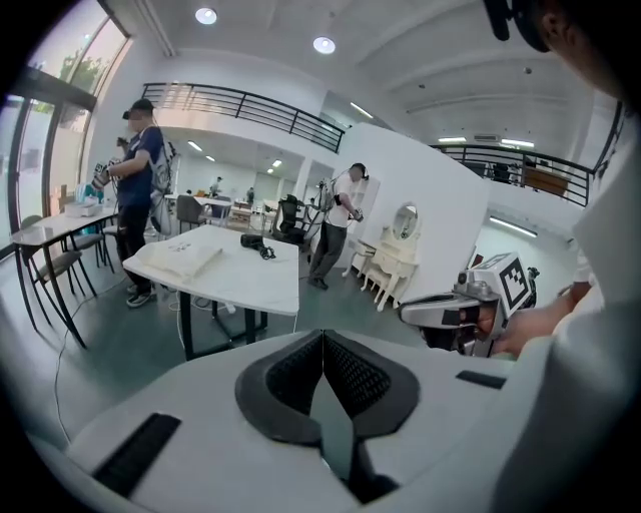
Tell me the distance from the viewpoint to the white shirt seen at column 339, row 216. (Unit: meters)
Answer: 1.904
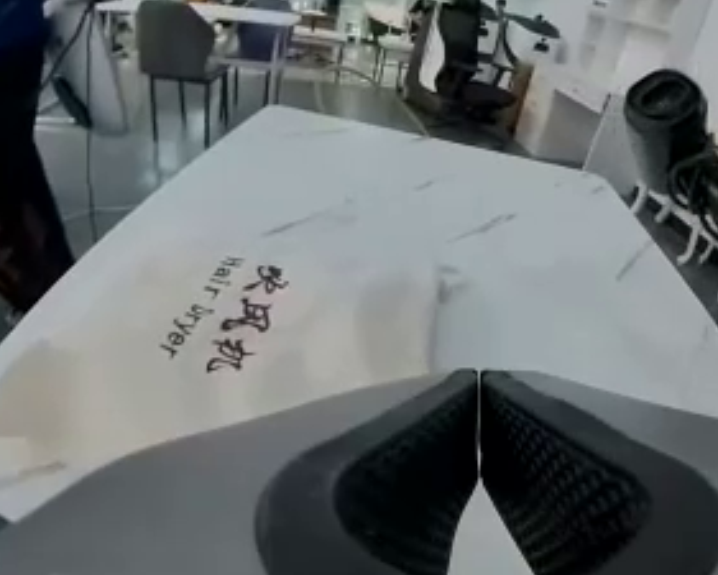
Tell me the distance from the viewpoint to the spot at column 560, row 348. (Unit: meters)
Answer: 0.339
